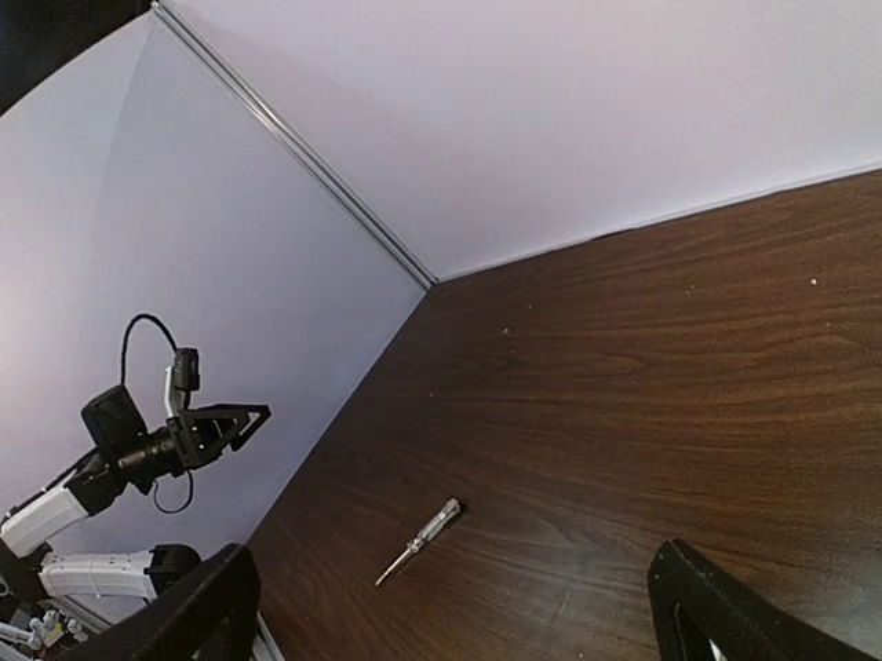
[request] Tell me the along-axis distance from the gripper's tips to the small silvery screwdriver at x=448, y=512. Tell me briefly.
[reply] Roughly 273 mm.
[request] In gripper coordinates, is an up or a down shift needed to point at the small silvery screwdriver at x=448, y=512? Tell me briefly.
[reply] Move the gripper down.
